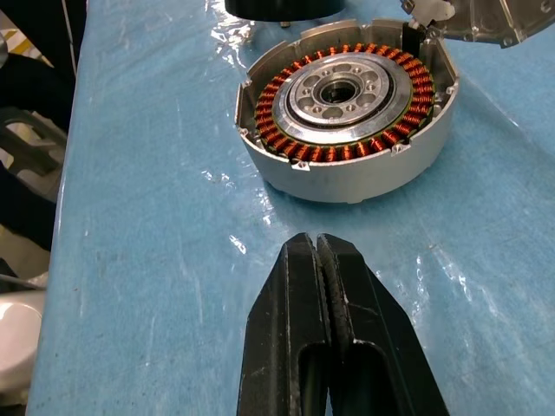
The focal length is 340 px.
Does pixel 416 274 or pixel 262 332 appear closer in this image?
pixel 262 332

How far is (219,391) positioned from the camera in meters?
0.133

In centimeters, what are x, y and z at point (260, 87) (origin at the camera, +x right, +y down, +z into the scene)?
(-0.7, -6.3, 17.5)

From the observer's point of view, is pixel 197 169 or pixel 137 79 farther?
pixel 137 79

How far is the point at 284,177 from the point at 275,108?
1.56 inches

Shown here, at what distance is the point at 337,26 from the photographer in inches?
6.84

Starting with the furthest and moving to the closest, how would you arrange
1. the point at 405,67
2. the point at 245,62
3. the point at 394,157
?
the point at 245,62, the point at 405,67, the point at 394,157

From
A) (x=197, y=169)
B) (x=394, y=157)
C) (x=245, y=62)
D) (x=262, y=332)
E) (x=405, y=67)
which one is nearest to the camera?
(x=262, y=332)

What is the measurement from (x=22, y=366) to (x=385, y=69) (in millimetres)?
351

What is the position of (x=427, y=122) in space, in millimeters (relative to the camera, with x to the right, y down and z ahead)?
(62, -35, 138)

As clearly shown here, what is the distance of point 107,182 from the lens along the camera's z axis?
0.706 feet

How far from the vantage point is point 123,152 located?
22.8 cm

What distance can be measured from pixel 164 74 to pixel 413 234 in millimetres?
225

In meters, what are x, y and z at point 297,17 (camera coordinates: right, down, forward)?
(0.015, -0.120, 0.212)

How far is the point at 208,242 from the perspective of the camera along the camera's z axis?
0.172 meters

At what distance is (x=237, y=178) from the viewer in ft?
0.625

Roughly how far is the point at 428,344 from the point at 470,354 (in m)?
0.013

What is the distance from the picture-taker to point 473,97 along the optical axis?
0.177 m

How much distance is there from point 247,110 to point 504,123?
123 millimetres

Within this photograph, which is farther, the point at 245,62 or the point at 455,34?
the point at 245,62

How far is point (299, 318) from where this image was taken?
0.063m

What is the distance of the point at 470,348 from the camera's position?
0.118 metres

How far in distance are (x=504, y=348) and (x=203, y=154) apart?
17.2cm
